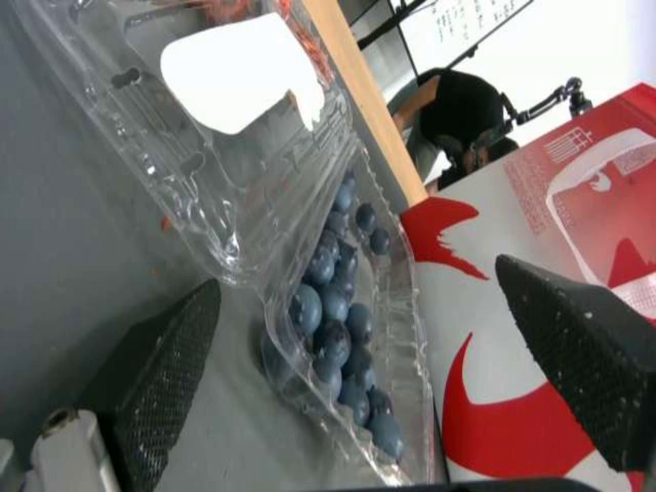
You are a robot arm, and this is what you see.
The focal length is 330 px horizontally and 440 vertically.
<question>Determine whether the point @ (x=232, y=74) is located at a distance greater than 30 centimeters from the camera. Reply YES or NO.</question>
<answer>NO</answer>
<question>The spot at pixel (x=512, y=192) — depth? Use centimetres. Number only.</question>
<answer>37.7</answer>
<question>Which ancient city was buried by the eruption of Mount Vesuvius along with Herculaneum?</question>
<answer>Pompeii was buried along with Herculaneum in the year 79.</answer>
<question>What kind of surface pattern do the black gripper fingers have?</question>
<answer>Small raised bumps</answer>
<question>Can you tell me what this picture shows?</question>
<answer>A gripper with two black fingers is over a grey surface, near an open clear plastic container of dark blue berries and a red and white package.</answer>
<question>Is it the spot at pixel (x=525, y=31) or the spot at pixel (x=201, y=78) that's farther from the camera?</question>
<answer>spot at pixel (x=525, y=31)</answer>
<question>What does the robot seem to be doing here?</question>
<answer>It seems to be reaching toward the berries or their clear plastic container.</answer>
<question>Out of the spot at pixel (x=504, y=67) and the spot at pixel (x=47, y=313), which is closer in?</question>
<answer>spot at pixel (x=47, y=313)</answer>
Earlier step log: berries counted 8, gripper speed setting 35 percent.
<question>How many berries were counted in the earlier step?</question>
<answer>The earlier step counted 8 berries.</answer>
